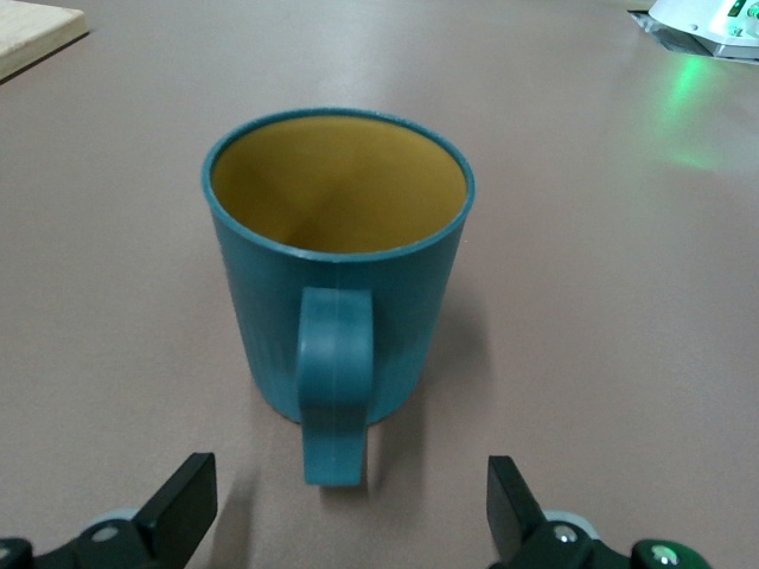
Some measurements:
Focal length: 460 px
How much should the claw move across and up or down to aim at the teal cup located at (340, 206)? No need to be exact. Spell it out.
One centimetre to the left and nine centimetres up.

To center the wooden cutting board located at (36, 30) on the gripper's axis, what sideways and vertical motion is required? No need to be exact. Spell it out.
Twenty-eight centimetres to the left and twenty-six centimetres up.

